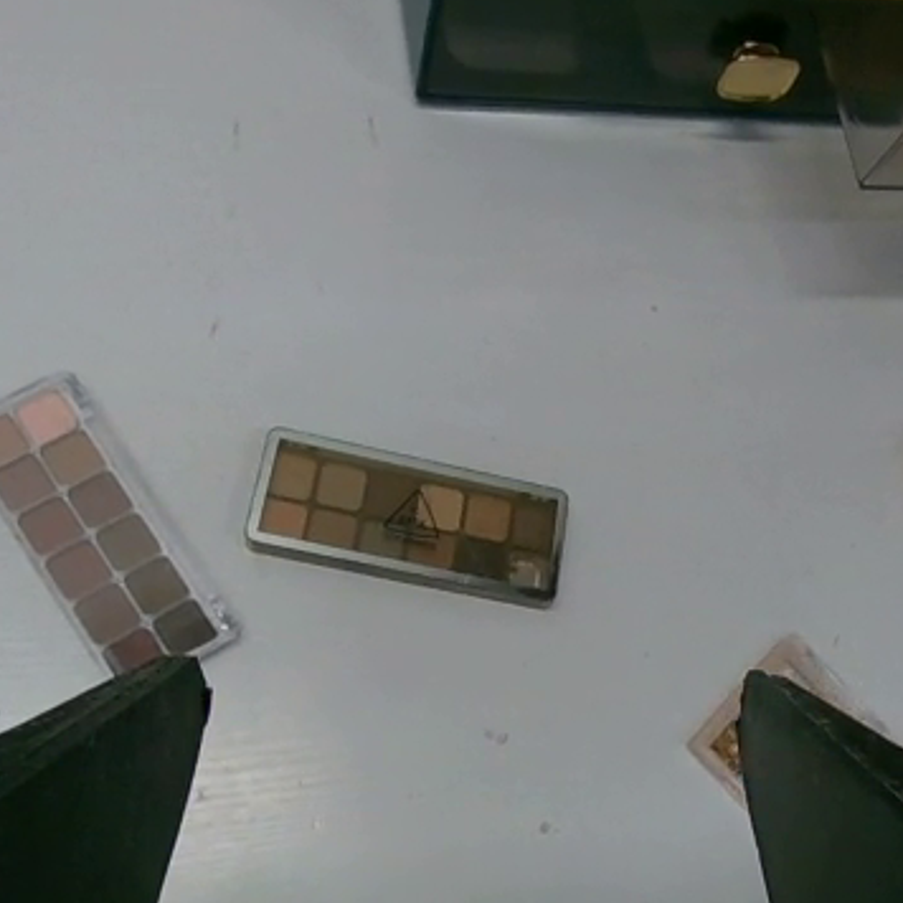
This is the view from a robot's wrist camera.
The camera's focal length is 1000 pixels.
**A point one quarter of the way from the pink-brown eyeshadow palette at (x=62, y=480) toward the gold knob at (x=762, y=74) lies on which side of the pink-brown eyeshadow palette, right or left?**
Right.

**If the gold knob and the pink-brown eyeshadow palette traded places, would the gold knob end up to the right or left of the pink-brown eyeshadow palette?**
Left.

